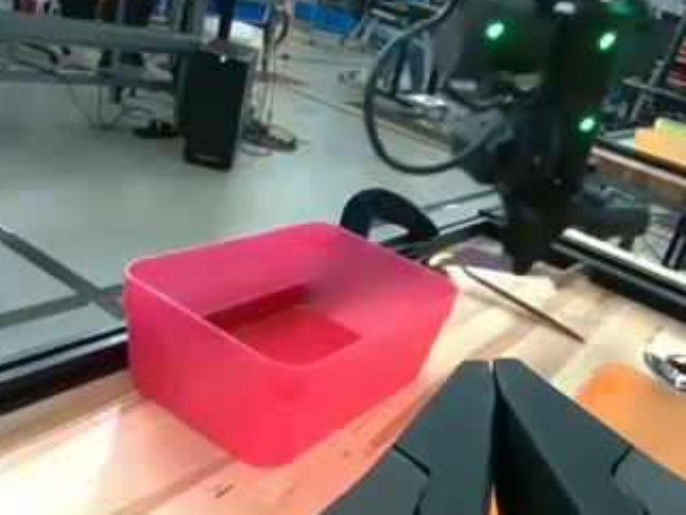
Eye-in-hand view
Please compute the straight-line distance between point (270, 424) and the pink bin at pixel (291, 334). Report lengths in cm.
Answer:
Approx. 15.0 cm.
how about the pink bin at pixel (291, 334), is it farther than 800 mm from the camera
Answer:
No.
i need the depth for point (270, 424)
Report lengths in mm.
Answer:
Approx. 335 mm.
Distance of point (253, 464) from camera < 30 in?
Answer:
Yes.
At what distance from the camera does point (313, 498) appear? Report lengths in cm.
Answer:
Approx. 34.4 cm.
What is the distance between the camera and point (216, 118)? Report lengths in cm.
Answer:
Approx. 361.5 cm.
